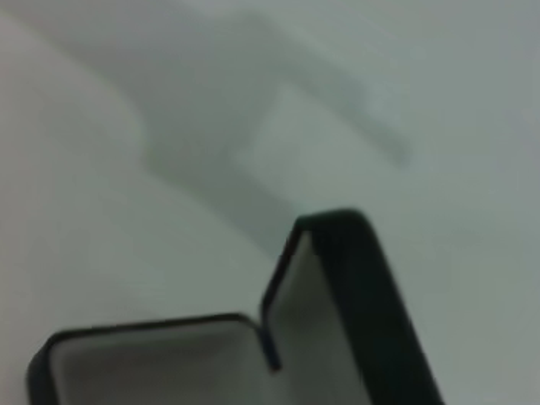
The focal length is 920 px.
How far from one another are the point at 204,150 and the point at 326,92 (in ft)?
0.23

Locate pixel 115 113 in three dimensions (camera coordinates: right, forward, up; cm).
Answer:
(-5.0, 30.4, 2.9)

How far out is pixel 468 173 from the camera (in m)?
0.38

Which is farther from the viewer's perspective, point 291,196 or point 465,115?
point 465,115

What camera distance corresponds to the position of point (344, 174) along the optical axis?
345 mm

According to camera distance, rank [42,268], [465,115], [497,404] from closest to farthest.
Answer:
[42,268] → [497,404] → [465,115]

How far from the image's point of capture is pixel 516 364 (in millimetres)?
339

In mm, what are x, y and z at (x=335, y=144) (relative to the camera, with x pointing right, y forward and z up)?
(25, 351, 22)

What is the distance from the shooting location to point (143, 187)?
0.29 meters

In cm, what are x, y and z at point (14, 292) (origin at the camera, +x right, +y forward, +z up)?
(-6.9, 25.5, -2.5)

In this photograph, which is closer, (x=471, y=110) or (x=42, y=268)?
(x=42, y=268)

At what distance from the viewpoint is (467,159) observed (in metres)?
0.39

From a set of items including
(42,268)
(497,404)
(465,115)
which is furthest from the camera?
(465,115)

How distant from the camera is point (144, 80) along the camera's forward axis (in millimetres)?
319

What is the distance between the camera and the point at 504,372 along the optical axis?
33.3 cm

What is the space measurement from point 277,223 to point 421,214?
6.8 cm

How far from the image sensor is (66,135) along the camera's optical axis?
0.953ft

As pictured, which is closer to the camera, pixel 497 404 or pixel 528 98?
pixel 497 404

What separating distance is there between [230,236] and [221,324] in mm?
38

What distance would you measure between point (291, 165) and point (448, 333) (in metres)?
0.08

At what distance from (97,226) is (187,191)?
0.04 meters

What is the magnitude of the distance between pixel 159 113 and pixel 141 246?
2.09 inches

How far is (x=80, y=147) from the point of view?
0.29 meters
